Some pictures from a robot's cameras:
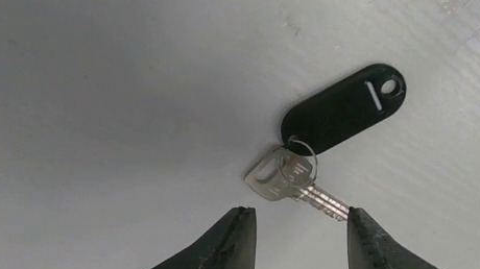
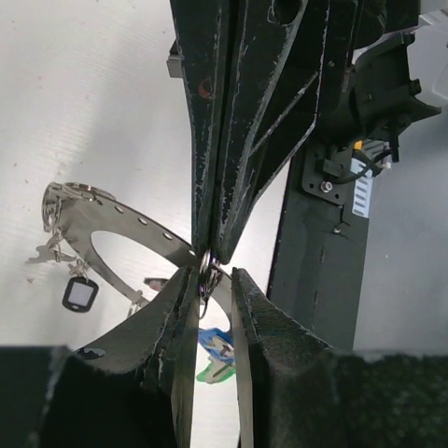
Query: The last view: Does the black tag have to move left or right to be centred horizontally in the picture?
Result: Right.
